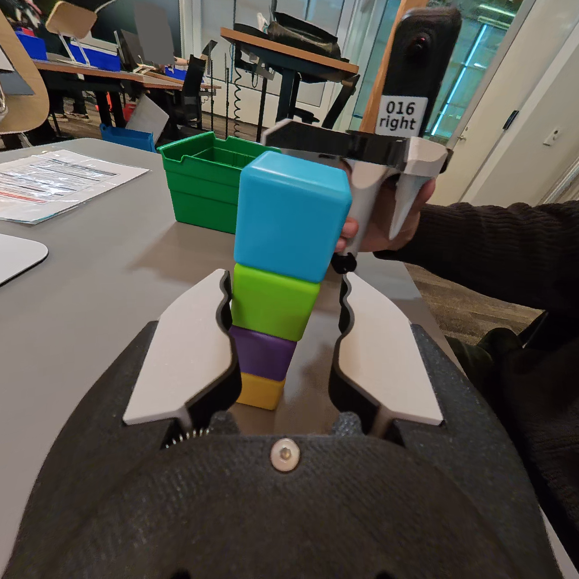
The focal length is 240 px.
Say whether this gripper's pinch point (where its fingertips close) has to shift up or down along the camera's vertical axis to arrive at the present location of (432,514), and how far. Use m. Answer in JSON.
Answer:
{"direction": "down", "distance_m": 0.049}

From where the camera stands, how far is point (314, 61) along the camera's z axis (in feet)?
4.186

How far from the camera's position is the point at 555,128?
2.159m

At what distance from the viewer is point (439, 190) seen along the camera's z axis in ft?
10.937

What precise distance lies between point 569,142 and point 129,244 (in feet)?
11.667

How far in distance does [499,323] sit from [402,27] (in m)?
2.020

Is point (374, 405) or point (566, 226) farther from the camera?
point (566, 226)

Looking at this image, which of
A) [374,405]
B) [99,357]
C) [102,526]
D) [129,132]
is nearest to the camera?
[102,526]

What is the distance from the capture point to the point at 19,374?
0.565 feet

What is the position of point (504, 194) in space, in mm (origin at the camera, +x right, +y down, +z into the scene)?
(2221, -987, 2511)

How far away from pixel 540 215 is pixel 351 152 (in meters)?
0.250

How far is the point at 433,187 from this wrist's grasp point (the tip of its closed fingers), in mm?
124

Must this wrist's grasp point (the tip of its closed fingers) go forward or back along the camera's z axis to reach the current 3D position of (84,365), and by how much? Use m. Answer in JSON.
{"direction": "forward", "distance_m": 0.042}

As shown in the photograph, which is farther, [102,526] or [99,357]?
[99,357]

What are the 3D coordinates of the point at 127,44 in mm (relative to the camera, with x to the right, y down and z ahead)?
(-1916, -2893, 2872)

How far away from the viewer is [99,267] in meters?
0.269

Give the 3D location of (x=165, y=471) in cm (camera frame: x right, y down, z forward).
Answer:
(-2.4, 3.6, 4.7)

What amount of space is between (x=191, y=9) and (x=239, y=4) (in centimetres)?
97.4

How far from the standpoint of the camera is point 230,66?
446.7 cm

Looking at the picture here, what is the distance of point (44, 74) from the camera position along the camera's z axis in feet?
5.000

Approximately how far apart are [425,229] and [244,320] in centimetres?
24.1

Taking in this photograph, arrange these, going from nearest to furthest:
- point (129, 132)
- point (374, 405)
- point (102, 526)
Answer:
1. point (102, 526)
2. point (374, 405)
3. point (129, 132)

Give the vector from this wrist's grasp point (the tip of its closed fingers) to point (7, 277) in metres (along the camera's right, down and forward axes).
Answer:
(-0.264, -0.002, 0.085)

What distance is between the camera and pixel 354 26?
458.4 cm

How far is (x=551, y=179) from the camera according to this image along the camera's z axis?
7.791ft

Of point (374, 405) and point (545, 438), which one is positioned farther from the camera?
point (545, 438)
